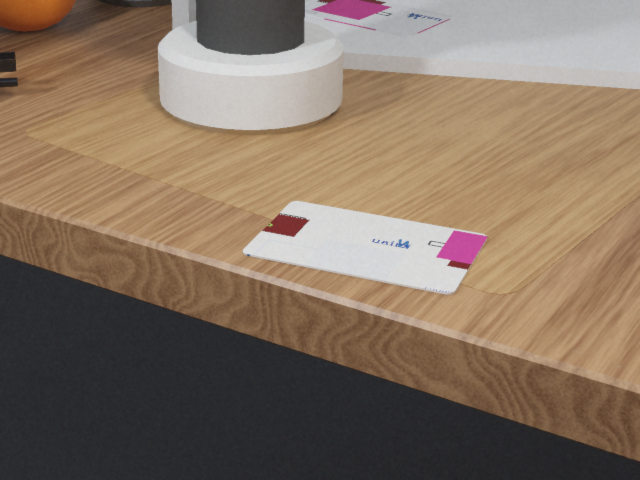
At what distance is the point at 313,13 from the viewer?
74.9 centimetres

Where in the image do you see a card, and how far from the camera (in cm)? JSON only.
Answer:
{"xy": [369, 246], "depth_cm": 48.5}

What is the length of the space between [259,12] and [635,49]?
23.7cm

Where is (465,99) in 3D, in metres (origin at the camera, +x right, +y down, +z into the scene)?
(0.077, -0.074, 0.644)

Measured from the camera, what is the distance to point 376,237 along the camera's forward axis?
1.616ft

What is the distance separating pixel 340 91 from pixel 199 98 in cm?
7.5

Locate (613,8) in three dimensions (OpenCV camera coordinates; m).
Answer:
(0.186, -0.146, 0.774)

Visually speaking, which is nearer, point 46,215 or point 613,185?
point 46,215

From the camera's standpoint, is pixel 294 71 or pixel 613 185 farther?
pixel 294 71

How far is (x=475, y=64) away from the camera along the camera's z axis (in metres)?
0.673

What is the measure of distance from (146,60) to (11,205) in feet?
0.647

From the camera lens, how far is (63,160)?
562 mm

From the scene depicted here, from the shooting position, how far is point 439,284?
0.458 metres

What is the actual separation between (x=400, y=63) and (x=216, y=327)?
1.013 meters

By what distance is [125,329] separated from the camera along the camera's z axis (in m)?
1.644

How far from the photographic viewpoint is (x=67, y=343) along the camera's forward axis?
5.278ft

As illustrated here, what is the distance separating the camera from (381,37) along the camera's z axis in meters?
0.710

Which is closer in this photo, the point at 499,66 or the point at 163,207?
the point at 163,207
